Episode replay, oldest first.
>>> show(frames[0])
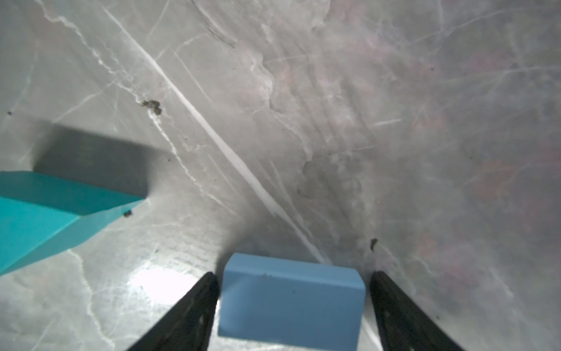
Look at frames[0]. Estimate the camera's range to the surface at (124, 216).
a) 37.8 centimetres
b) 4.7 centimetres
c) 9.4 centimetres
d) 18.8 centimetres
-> c
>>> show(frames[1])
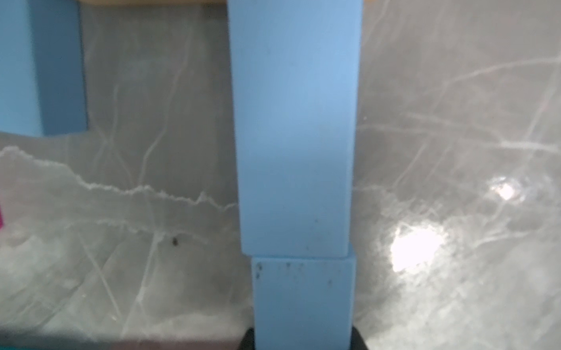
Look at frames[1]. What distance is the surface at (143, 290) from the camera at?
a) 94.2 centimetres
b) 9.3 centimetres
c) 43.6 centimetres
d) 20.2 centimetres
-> b
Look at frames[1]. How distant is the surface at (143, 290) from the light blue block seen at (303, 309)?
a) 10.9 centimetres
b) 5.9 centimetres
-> b
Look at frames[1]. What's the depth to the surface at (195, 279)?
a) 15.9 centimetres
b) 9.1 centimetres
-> b
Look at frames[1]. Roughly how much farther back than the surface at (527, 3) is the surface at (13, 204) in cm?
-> 2.4 centimetres
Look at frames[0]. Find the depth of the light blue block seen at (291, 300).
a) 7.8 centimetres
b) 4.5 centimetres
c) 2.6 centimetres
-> a
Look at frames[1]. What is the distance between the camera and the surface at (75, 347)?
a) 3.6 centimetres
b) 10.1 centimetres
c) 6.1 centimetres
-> b
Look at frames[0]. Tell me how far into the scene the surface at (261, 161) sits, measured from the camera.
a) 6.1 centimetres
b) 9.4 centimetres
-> b
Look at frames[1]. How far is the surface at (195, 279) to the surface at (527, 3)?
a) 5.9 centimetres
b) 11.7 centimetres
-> b
